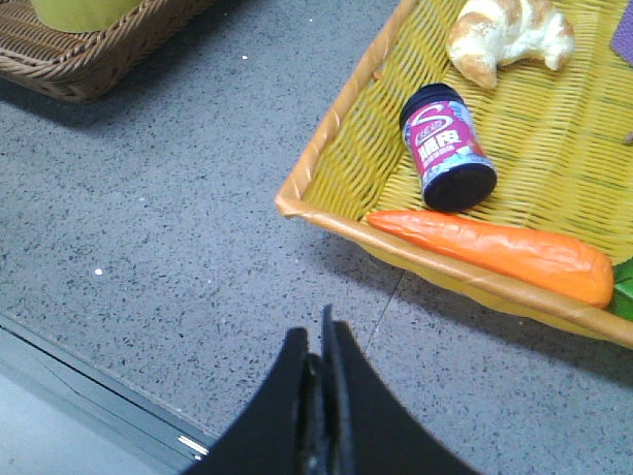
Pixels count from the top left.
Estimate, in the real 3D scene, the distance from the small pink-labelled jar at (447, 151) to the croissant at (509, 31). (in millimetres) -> About 157 mm apart.
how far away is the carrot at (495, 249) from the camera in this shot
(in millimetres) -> That's 295 mm.
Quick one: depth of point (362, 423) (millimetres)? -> About 75 mm from the camera.
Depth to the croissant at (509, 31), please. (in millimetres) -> Somewhere near 407 mm.
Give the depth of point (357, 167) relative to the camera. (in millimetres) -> Looks like 337 mm.
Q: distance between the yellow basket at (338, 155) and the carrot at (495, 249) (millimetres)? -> They're about 110 mm apart.
